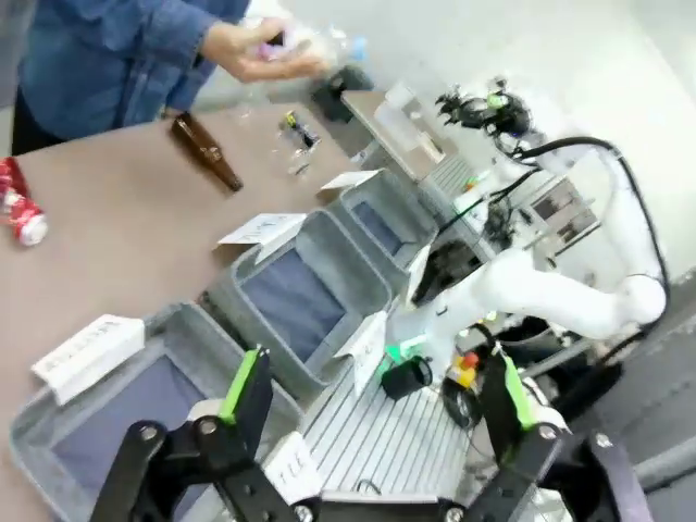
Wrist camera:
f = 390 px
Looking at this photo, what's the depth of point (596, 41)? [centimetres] 221.5 centimetres
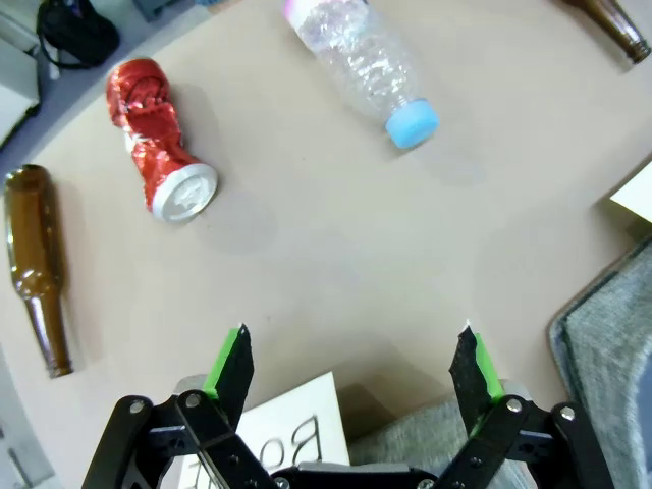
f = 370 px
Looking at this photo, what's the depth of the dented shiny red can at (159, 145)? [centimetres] 24.4 centimetres
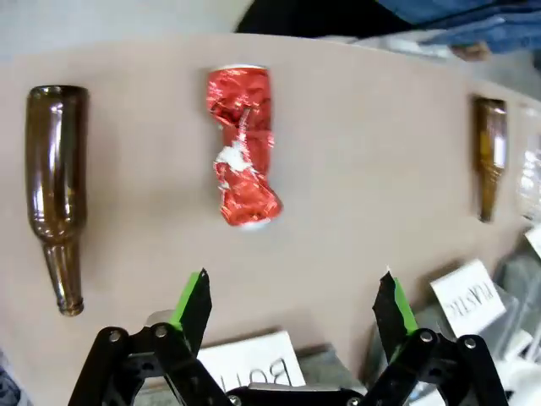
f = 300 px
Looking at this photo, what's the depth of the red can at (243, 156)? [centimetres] 24.0 centimetres
